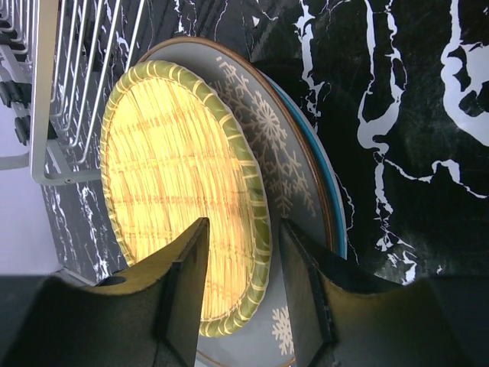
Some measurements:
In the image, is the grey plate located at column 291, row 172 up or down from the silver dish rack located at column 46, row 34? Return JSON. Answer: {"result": "down"}
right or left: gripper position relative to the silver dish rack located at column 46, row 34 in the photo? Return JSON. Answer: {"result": "right"}
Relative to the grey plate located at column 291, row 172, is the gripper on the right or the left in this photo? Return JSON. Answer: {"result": "left"}
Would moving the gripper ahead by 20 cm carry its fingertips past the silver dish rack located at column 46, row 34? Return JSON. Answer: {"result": true}
